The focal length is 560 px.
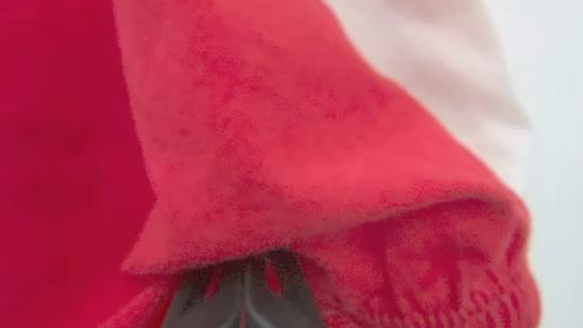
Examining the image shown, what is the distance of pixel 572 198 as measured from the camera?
55.7cm

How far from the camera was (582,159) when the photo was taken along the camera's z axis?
54.3 centimetres

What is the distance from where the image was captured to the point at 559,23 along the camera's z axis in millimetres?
528

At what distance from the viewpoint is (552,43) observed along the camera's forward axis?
53.7 cm
